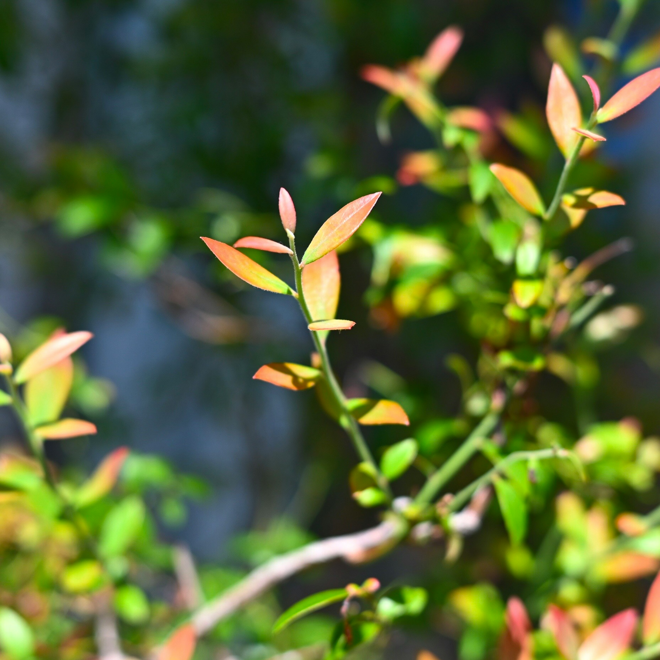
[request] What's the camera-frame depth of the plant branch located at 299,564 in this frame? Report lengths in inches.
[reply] 7.5
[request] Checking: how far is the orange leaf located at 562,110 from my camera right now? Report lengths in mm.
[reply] 156
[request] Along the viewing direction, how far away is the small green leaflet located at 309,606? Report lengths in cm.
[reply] 15.7
